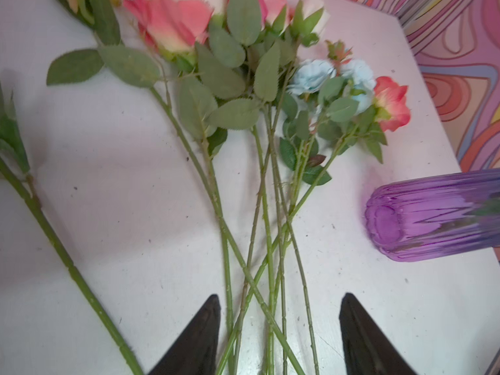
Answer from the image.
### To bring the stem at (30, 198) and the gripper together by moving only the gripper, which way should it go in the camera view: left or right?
left

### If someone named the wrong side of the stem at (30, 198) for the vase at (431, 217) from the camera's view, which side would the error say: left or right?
left

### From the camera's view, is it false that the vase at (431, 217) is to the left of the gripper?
yes

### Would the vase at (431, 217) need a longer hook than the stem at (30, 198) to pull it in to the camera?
yes

